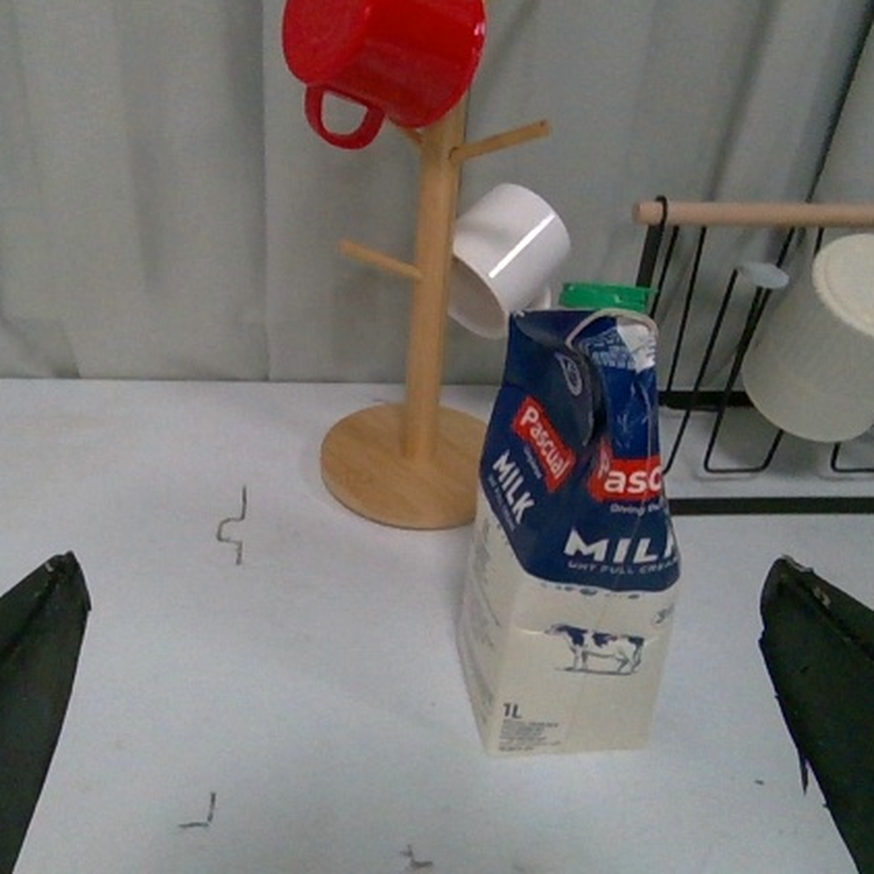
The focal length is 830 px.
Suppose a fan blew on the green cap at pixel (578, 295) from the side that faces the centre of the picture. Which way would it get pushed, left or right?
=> Right
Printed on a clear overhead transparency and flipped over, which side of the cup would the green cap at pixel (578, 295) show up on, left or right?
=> Left
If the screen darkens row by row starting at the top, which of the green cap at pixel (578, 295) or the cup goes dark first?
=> The cup
